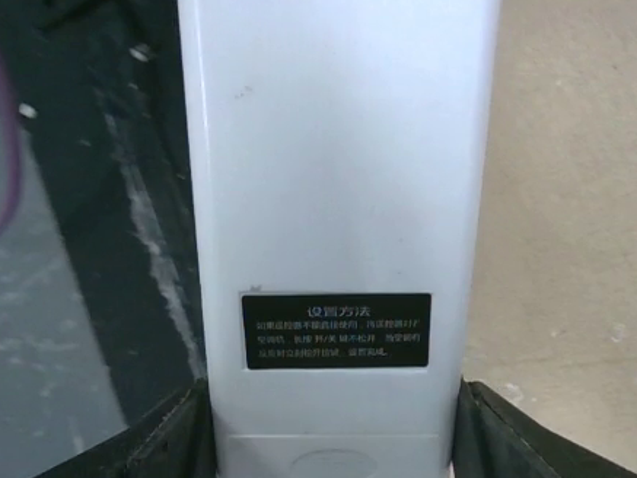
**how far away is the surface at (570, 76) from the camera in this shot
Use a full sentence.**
In this image, the depth of the surface at (570, 76) is roughly 0.228 metres.

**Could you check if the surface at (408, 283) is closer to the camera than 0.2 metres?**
Yep

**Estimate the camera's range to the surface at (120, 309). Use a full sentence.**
The distance between the lens and the surface at (120, 309) is 0.290 metres.

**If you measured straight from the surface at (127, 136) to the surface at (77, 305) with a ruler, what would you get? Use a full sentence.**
The actual distance between the surface at (127, 136) and the surface at (77, 305) is close to 0.082 metres.

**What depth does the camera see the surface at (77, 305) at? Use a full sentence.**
Measured from the camera, the surface at (77, 305) is 0.299 metres away.

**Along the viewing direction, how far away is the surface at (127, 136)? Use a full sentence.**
The surface at (127, 136) is at a depth of 0.294 metres.

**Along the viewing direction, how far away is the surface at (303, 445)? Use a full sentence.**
The camera is separated from the surface at (303, 445) by 0.131 metres.

